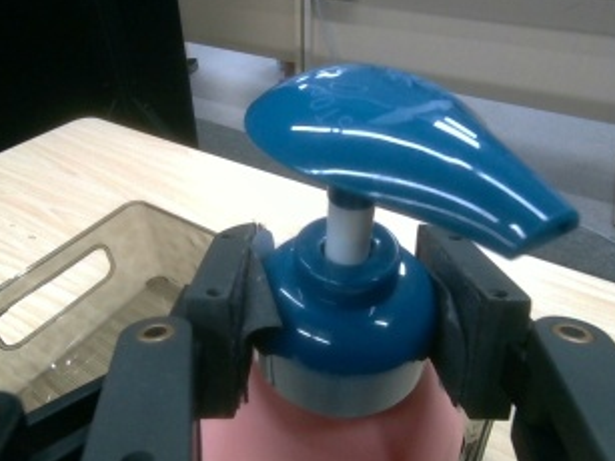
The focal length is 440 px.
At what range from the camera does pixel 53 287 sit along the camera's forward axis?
349 millimetres

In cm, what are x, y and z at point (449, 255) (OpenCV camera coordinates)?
(2.9, 0.5, 8.8)

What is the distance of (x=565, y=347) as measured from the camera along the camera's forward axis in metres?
0.065

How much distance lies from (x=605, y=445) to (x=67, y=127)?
2.158ft

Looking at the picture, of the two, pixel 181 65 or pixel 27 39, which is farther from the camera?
pixel 181 65

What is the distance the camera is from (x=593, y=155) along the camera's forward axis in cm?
176.7

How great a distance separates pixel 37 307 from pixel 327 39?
146.4 cm

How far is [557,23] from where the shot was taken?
3.903ft

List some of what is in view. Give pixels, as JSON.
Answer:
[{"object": "bin", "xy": [1, 319]}]

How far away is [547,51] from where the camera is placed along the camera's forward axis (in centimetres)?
123.6

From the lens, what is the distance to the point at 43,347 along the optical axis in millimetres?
282

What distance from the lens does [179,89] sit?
4.354 ft

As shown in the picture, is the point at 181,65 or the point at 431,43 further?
the point at 431,43

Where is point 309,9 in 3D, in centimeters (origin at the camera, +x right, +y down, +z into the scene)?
(0.7, -77.9, 152.2)

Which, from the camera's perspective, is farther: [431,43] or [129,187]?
[431,43]

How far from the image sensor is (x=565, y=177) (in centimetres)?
164.5

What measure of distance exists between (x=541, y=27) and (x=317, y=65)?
0.744 metres

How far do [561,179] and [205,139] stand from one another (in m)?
1.452
